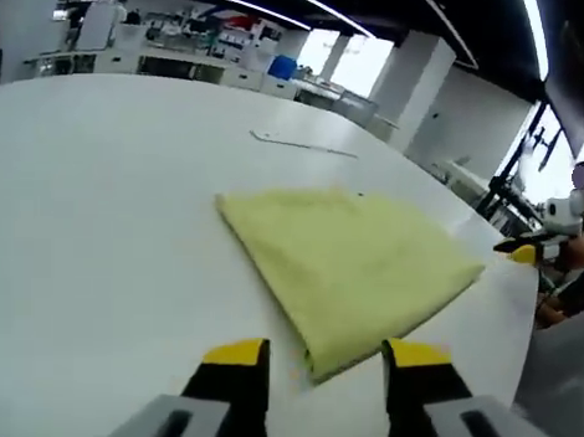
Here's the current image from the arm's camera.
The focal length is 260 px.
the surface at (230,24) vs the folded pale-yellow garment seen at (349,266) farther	The surface at (230,24)
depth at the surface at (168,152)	13.3 inches
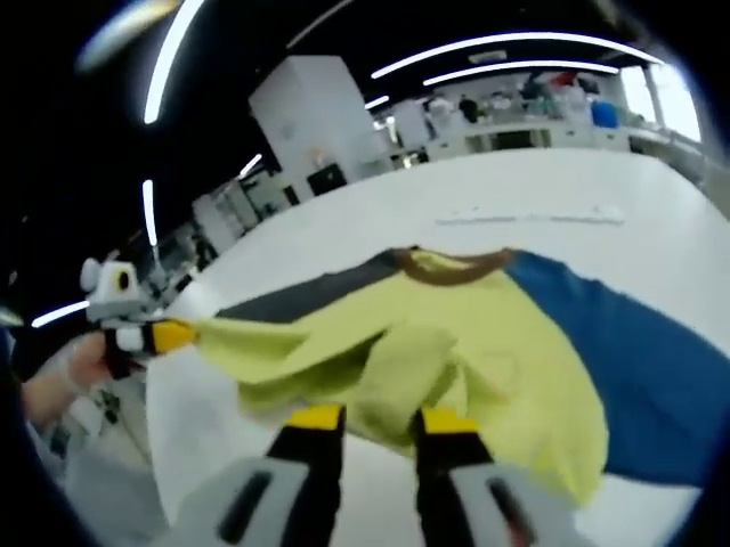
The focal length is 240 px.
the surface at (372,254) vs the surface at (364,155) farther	The surface at (364,155)
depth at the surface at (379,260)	12.6 inches
